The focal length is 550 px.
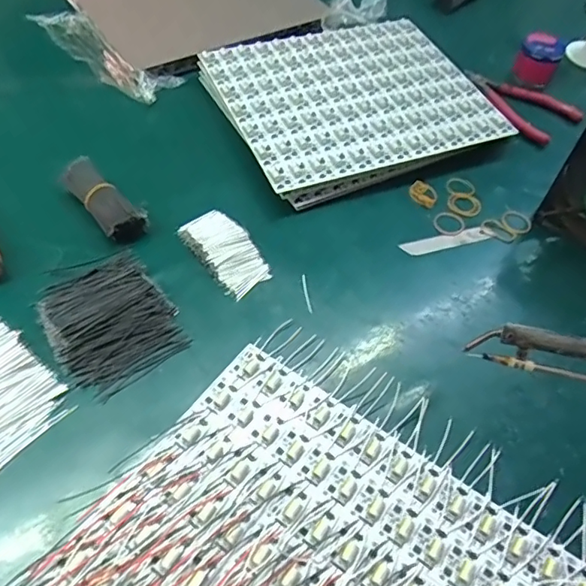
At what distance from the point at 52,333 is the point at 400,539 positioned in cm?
29.7

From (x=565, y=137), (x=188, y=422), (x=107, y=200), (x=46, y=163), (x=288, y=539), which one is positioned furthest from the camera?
(x=565, y=137)

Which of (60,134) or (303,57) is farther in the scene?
(303,57)

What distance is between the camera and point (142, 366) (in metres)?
0.433

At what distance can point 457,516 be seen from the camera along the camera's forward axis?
1.233 feet

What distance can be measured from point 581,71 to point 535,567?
628 mm

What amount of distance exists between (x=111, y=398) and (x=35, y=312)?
10.3 centimetres

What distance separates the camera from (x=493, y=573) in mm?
358

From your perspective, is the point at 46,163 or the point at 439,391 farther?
the point at 46,163

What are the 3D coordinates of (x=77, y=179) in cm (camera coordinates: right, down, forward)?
(-20.4, -10.7, 51.7)

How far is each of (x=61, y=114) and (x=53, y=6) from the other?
20.0 cm

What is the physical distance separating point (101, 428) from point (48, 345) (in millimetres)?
84

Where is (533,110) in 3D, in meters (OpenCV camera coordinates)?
(0.290, -0.220, 0.659)

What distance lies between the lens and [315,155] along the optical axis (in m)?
0.555

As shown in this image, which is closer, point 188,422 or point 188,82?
point 188,422

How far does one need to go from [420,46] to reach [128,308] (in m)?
0.493

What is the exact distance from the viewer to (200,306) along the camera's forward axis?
0.468 meters

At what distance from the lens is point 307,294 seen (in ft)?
1.597

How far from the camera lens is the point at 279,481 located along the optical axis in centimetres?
38.2

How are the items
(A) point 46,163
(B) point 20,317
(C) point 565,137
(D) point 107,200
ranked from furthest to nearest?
(C) point 565,137
(A) point 46,163
(D) point 107,200
(B) point 20,317

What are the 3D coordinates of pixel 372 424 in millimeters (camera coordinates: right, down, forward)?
(60, 100, 414)

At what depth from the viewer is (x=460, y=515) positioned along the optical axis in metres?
0.378

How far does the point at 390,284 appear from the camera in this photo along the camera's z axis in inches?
19.49
